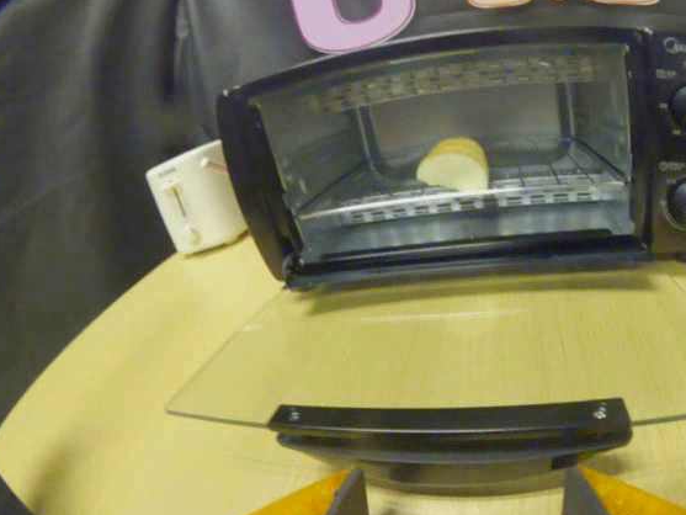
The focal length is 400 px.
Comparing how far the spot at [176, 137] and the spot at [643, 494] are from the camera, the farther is the spot at [176, 137].
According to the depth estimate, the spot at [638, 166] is 0.212 metres from the camera.
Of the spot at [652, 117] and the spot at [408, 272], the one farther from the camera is the spot at [408, 272].
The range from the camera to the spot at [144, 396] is 0.312 metres.
